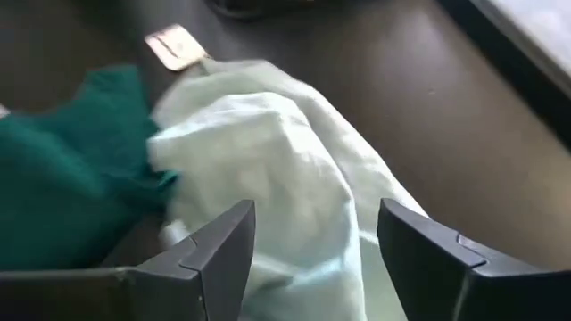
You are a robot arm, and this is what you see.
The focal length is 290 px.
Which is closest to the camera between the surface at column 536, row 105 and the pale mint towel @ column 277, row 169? The closer one is the pale mint towel @ column 277, row 169.
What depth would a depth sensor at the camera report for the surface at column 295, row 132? Depth: 15.8 centimetres.
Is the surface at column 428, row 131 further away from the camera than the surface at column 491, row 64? nope
